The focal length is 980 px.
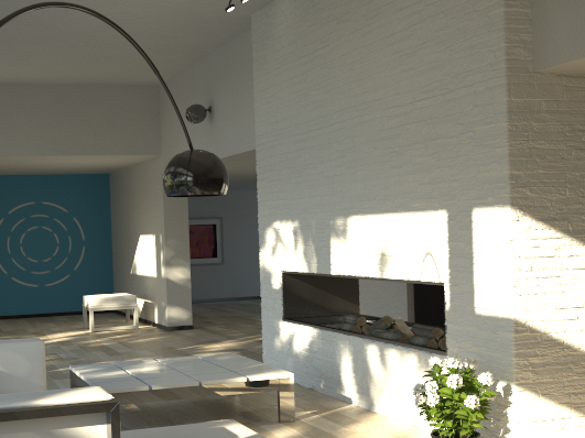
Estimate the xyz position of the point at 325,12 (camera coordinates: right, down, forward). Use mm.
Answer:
(229, -1442, 6909)

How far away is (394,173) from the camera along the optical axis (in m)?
6.01

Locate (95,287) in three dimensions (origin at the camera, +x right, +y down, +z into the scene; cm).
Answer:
(-310, 108, 1521)

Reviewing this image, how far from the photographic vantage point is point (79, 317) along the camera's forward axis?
47.9ft

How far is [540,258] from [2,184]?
11.3m

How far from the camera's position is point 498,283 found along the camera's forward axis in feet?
16.4

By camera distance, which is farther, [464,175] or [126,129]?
[126,129]

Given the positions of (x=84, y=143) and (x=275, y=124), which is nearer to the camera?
(x=275, y=124)

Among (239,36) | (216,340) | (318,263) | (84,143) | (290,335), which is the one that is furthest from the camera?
(84,143)

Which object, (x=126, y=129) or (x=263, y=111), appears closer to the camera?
(x=263, y=111)

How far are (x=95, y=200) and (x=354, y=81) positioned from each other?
9.43m

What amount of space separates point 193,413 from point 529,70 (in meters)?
3.16

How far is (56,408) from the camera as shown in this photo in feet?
10.6

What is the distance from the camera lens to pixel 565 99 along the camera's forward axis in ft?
16.5

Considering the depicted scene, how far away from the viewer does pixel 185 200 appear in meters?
12.2

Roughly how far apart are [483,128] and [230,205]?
12.3 meters

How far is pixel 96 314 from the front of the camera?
1513 cm

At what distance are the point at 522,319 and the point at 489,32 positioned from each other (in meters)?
1.46

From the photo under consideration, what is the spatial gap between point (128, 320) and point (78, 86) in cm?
321

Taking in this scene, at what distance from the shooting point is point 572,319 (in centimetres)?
502

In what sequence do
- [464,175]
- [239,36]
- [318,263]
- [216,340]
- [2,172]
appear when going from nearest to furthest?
[464,175] < [318,263] < [239,36] < [216,340] < [2,172]

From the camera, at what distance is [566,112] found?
16.5 ft

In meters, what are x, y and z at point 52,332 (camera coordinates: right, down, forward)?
(-3.07, 1.46, 12.35)
